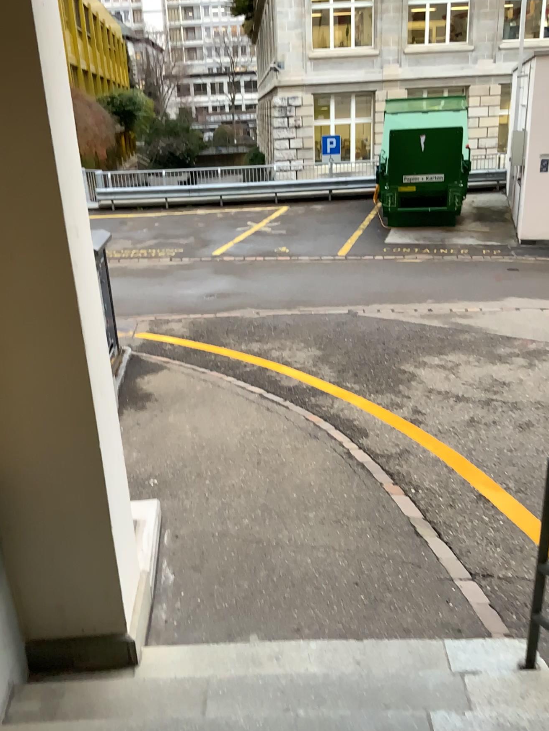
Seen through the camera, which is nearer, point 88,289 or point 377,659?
point 88,289

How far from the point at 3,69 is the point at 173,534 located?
8.92 feet

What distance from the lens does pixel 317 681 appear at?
8.29ft

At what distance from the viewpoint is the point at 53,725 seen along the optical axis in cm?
226

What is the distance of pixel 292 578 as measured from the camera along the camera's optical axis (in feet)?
11.5

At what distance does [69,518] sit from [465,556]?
7.02 feet

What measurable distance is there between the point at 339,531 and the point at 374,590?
1.90ft

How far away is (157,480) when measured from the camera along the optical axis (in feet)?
15.0

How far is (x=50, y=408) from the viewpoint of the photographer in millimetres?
2496

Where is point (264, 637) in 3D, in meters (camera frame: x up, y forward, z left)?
(-1.21, 2.98, 0.05)

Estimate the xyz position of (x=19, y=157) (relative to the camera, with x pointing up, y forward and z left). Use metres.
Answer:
(0.68, 2.18, 0.83)

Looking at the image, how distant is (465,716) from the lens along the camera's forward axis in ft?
7.47

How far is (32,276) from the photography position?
232 centimetres

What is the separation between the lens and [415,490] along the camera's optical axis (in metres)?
4.34

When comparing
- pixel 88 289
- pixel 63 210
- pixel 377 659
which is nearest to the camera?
pixel 63 210

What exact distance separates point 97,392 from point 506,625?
2.17m

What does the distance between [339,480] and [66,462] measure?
91.1 inches

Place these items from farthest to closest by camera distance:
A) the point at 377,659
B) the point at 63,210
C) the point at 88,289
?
the point at 377,659, the point at 88,289, the point at 63,210

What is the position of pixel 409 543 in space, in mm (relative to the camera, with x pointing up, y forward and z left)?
(-1002, 3774, -755)

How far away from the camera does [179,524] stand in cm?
405

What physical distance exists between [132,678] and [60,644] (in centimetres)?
44
